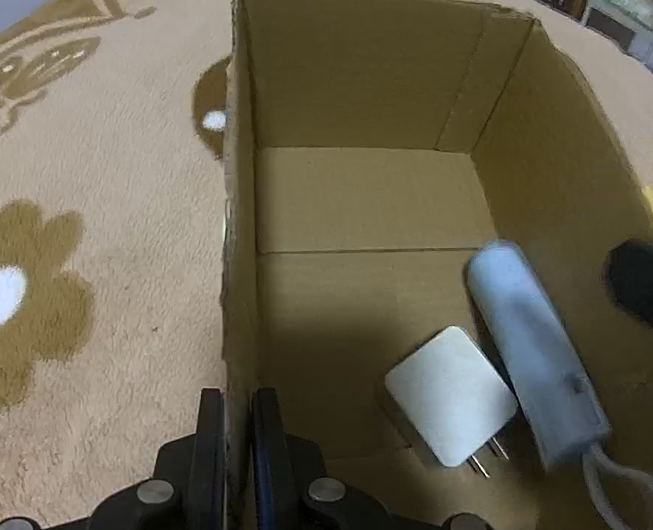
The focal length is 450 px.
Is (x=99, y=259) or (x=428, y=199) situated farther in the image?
(x=428, y=199)

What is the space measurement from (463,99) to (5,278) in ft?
0.895

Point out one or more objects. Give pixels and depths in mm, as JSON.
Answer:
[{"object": "white plug charger", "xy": [449, 405], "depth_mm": 182}, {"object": "open cardboard box", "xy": [354, 48], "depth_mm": 197}]

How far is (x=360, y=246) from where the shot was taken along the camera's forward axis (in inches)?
9.23

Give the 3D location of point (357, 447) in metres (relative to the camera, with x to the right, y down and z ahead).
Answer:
(0.016, 0.079, 0.189)

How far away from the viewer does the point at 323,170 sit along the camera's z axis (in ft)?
0.832

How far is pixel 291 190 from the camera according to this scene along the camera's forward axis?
0.245 metres

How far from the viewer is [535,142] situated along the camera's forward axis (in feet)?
0.665

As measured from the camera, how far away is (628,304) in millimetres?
100

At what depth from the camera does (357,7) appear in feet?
0.580

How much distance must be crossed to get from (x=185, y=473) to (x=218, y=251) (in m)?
0.157

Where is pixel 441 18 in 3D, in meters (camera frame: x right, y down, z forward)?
(0.057, -0.111, 0.182)

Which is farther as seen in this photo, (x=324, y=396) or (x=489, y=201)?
(x=489, y=201)

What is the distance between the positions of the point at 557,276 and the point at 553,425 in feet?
0.226

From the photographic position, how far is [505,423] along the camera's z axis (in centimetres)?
17.8

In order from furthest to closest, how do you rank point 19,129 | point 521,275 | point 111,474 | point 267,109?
point 19,129 → point 267,109 → point 521,275 → point 111,474

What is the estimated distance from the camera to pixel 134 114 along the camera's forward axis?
0.273 m

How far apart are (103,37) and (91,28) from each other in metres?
0.036
